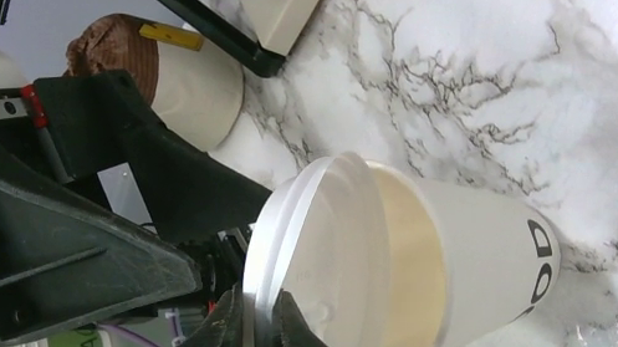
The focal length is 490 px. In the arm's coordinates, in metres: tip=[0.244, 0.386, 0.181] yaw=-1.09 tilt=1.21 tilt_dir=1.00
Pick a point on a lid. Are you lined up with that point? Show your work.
Lid: pixel (320, 235)
Where the gripper would land, going straight down: (529, 285)
Error right in the picture ≈ 0.015 m (measured parallel to the ground, though from here the point appears left of the landing spot)
Error up in the picture ≈ 0.018 m
Picture right, in the arm's axes = (cos(yaw), sin(yaw)) = (cos(-1.09), sin(-1.09)) = (0.462, -0.887)
Picture up, in the arm's axes = (-sin(yaw), cos(yaw)) = (0.887, 0.462)
Move = error right · picture right + error up · picture up = 0.015 · (0.462, -0.887) + 0.018 · (0.887, 0.462) = (0.023, -0.005) m
Goal = tip + move = (0.244, 0.386) + (0.023, -0.005) = (0.267, 0.381) m
Distance to move = √(0.023² + (-0.005)²) = 0.024 m
Lined up (within 0.02 m)? 0.024 ≥ 0.02, so no
